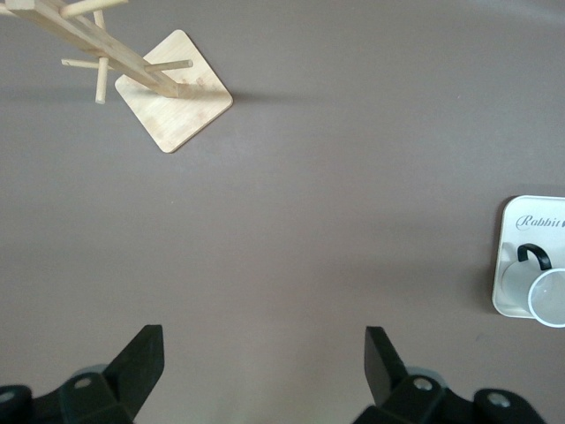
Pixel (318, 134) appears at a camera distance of 612 millimetres.
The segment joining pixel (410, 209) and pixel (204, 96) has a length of 423 millimetres.
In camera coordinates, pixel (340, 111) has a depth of 605 millimetres.
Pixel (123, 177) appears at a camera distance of 642 millimetres.
